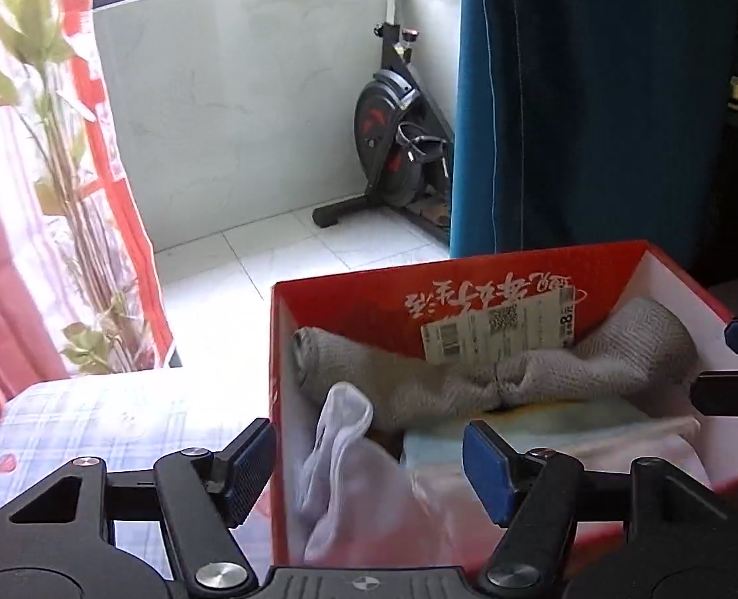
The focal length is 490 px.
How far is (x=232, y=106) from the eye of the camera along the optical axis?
173.7cm

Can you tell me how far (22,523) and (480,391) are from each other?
0.964 ft

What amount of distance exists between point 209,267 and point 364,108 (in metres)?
0.809

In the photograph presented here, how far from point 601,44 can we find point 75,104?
728mm

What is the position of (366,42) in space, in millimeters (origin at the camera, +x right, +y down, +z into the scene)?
(-12, -1036, 1810)

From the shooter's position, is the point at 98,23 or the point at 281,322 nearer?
the point at 281,322

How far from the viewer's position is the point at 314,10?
167.7 centimetres

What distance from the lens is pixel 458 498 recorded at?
230mm

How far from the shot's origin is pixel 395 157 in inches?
64.15

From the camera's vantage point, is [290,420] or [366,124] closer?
[290,420]

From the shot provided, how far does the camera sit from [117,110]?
5.071ft

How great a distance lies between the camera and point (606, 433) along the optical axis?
275 millimetres

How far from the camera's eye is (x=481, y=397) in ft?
1.056

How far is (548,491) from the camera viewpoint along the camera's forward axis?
82 millimetres

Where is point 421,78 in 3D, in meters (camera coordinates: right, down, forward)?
(0.170, -0.718, 1.490)

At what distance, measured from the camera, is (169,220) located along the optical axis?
5.998 feet

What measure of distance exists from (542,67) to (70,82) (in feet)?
2.203

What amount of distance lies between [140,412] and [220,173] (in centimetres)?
157.6

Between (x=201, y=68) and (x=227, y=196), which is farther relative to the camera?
(x=227, y=196)

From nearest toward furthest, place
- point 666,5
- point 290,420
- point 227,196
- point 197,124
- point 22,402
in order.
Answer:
point 290,420 < point 666,5 < point 22,402 < point 197,124 < point 227,196

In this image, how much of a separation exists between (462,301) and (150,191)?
5.568 feet

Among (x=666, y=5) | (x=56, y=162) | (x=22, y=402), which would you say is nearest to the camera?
(x=666, y=5)

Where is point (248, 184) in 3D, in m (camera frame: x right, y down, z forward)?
(-0.482, -0.462, 1.908)
